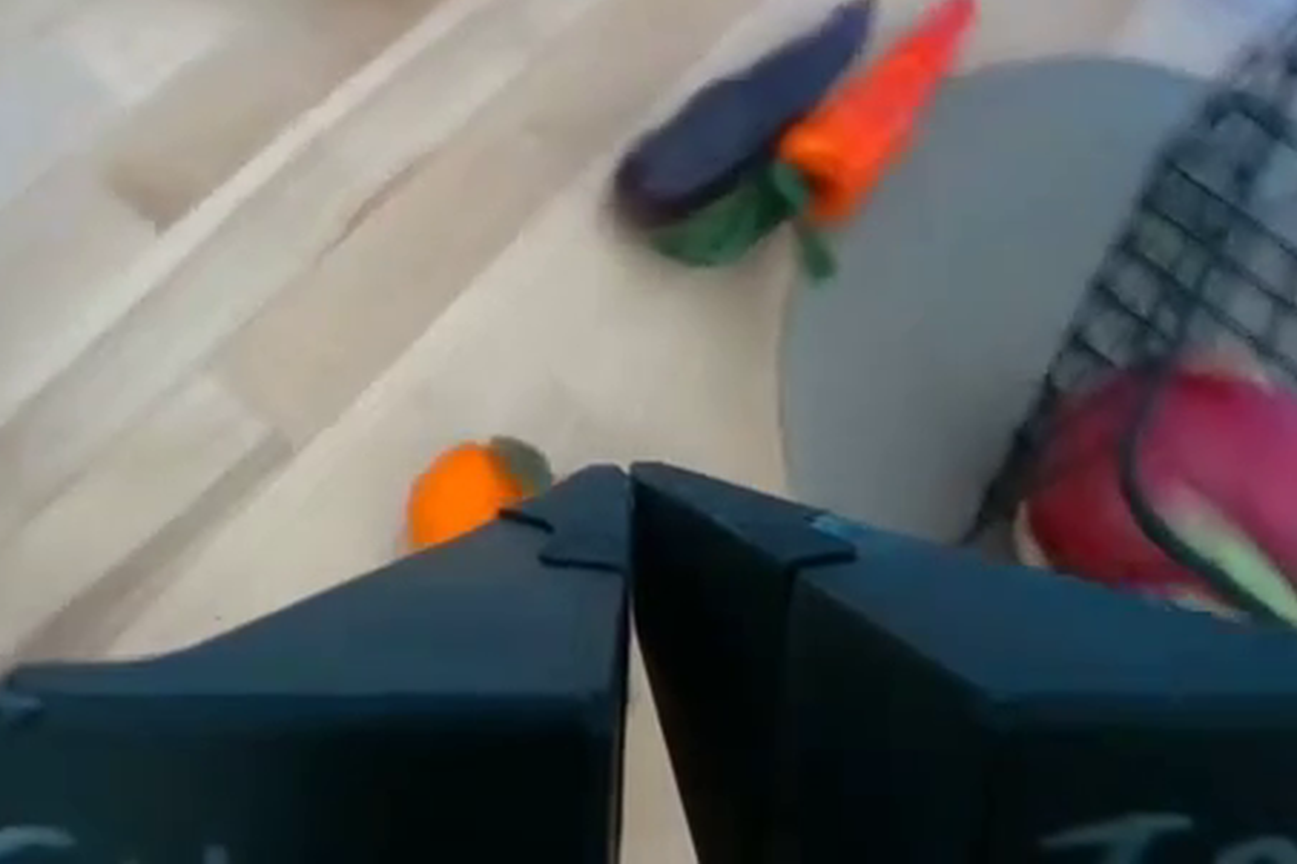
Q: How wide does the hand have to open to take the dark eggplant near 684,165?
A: About 1.2 in.
